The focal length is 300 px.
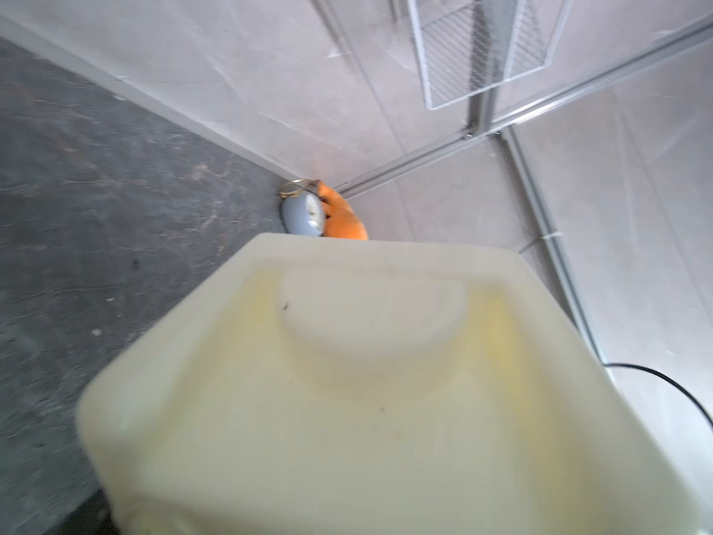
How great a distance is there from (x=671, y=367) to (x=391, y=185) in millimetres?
706

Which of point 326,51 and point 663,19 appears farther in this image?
point 663,19

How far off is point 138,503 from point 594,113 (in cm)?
94.0

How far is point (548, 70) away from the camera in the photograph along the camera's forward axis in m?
0.612

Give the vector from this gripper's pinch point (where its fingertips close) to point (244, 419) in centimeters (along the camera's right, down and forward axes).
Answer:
(-3.7, 0.6, 1.5)

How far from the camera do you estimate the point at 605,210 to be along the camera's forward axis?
0.686m

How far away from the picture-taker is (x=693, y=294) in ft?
2.092

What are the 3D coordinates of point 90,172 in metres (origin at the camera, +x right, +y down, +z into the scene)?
(-0.234, -0.078, 0.248)

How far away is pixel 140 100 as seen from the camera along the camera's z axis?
0.317 m

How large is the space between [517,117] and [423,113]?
0.269m

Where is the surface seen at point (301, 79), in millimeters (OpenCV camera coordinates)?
(-78, -250, 412)

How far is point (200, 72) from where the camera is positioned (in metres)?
0.345

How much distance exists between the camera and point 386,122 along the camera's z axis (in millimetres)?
602

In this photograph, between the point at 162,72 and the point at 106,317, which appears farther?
the point at 162,72

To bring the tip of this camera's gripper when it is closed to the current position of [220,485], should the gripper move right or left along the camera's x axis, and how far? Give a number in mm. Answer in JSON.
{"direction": "left", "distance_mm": 29}

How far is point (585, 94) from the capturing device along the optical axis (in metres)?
0.698

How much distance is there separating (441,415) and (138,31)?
0.402m

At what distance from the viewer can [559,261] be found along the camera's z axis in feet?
2.283

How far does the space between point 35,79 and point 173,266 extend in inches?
6.98

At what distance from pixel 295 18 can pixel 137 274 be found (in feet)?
0.998

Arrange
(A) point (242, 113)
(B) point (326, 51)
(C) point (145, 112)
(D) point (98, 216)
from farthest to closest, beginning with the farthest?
(A) point (242, 113), (B) point (326, 51), (C) point (145, 112), (D) point (98, 216)

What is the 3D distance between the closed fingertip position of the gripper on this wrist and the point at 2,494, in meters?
0.218

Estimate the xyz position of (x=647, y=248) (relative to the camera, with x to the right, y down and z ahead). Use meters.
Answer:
(0.612, -0.039, 0.662)

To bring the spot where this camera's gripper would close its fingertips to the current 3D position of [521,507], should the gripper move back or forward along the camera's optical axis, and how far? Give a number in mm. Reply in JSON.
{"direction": "back", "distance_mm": 36}

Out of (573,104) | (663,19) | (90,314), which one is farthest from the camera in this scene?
(573,104)

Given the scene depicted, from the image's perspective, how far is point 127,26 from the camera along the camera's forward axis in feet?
0.888

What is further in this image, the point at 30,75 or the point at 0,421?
the point at 30,75
